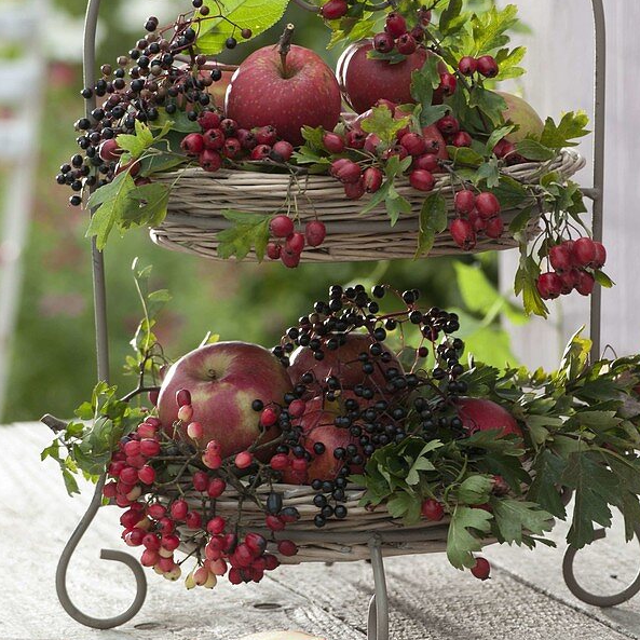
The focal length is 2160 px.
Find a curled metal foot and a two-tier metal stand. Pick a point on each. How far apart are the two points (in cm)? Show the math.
Curled metal foot: pixel (106, 556), depth ~ 142.1 cm
Two-tier metal stand: pixel (590, 192), depth ~ 138.6 cm
Offset across the image ~ 39.4 cm
Depth offset = 142.1 - 138.6 = 3.5 cm
Total distance = sqrt(offset across the image**2 + depth offset**2) = sqrt(39.4**2 + 3.5**2) = 39.6 cm
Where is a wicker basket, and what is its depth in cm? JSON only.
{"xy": [326, 203], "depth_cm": 128.8}
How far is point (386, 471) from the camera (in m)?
1.307
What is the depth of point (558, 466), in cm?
134.3
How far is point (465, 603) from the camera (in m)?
1.469
